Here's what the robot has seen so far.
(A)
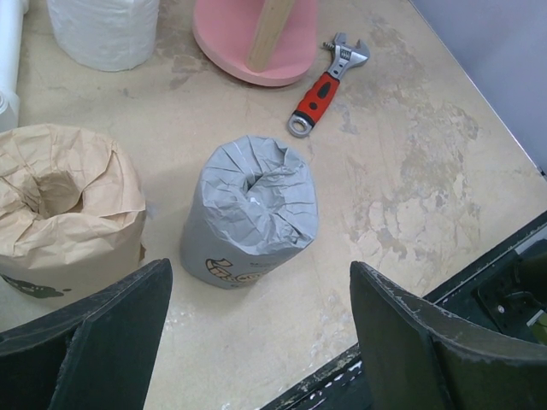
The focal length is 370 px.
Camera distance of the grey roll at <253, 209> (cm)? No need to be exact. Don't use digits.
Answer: twenty-eight centimetres
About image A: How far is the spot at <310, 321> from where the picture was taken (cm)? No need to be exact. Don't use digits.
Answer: thirty-nine centimetres
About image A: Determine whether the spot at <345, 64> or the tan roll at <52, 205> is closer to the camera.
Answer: the tan roll at <52, 205>
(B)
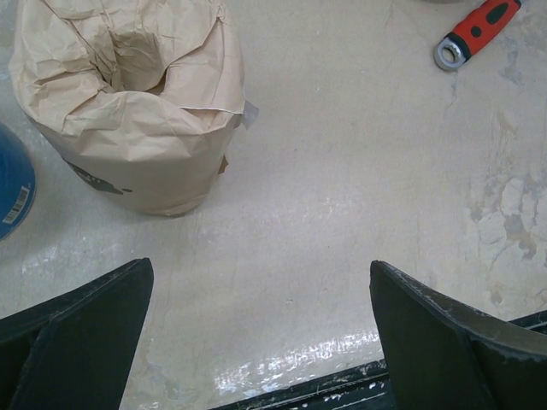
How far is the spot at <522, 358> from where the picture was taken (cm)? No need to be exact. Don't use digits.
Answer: six centimetres
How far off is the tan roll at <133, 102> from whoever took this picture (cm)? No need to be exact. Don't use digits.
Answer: sixteen centimetres
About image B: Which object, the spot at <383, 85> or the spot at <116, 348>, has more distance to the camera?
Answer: the spot at <383, 85>
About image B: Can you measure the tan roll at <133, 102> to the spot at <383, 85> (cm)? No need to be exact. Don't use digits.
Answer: twenty-six centimetres
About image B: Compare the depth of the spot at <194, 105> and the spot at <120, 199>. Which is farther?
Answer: the spot at <120, 199>
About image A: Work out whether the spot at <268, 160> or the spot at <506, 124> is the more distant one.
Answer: the spot at <506, 124>
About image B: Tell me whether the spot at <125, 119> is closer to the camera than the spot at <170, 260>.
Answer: yep
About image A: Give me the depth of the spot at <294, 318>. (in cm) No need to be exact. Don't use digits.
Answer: thirty-eight centimetres
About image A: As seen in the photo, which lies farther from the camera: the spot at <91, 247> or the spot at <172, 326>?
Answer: the spot at <172, 326>
